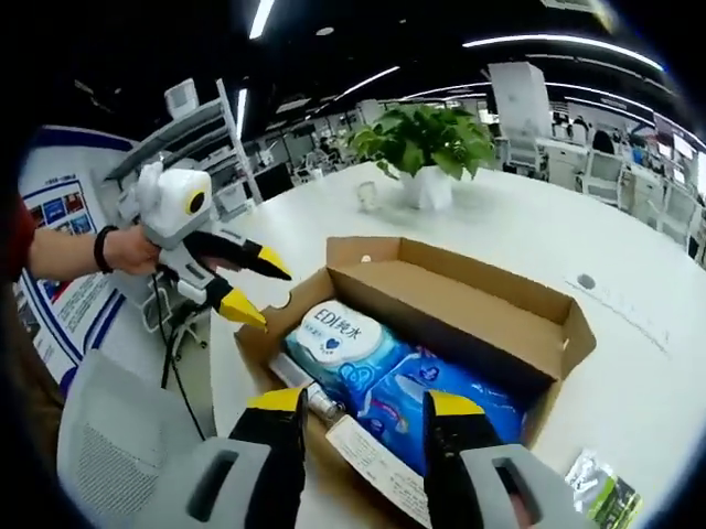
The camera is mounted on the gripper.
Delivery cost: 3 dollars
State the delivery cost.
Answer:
3 dollars
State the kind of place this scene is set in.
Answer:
an open-plan office
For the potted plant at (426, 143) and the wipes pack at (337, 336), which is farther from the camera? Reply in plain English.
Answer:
The potted plant, I'd say.
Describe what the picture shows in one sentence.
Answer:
Yellow-tipped grippers are held around an open cardboard box containing blue packs and other items, with a potted plant behind it and an office in the background.
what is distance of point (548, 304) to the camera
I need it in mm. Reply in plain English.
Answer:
It's about 230 millimetres away.
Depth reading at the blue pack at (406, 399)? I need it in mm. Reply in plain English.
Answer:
The camera is 171 millimetres from the blue pack at (406, 399).
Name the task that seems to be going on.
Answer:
packing or unpacking a box
